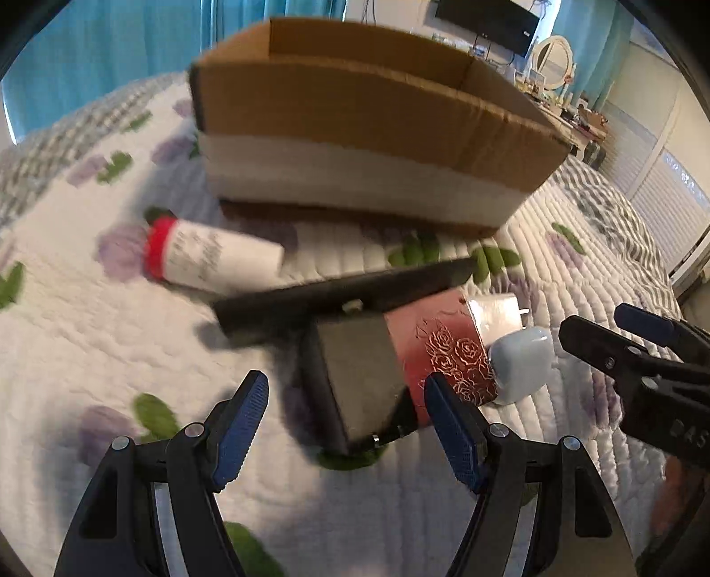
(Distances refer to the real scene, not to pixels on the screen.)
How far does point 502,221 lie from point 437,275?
0.278ft

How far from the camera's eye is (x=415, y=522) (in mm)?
102

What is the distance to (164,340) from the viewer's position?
0.389 ft

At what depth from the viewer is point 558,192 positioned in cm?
27.5

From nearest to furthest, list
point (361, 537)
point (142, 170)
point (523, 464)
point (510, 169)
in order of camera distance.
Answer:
point (523, 464)
point (361, 537)
point (510, 169)
point (142, 170)

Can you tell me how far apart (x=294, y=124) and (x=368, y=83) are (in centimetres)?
3.9

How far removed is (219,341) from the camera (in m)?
0.134

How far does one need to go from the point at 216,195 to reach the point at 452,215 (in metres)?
0.155

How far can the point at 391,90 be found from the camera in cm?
9.5

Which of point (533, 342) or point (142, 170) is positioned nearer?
point (533, 342)

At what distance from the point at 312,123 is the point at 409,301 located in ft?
0.354

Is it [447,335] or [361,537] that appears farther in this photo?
[447,335]

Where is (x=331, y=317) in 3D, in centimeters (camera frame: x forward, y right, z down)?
(12.7, -1.1, 1.4)

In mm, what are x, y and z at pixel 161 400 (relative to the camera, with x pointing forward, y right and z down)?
(105, -97, 55)

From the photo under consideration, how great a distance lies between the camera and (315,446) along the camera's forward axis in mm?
119

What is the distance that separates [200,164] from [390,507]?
27.0cm

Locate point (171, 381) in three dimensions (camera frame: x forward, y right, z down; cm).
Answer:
(11.2, -9.4, 4.6)

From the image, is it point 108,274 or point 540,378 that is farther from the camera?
point 540,378

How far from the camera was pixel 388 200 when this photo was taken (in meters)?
0.160

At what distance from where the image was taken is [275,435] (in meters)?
0.117

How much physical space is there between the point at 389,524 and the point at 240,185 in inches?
7.98

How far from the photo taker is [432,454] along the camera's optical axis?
0.416ft

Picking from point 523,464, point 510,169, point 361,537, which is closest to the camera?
point 523,464
